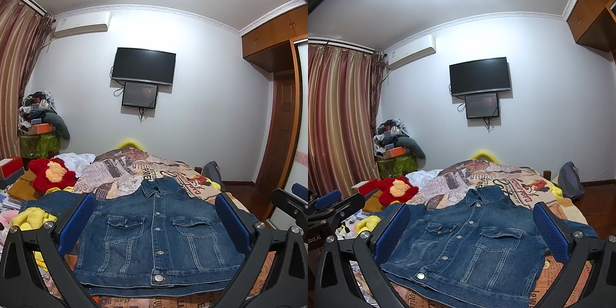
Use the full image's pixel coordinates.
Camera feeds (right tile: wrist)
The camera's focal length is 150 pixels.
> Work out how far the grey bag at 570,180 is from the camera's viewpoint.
I'd say 52.9 inches.
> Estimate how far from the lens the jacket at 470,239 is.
About 15.3 inches.
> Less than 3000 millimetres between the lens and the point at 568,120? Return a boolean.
true
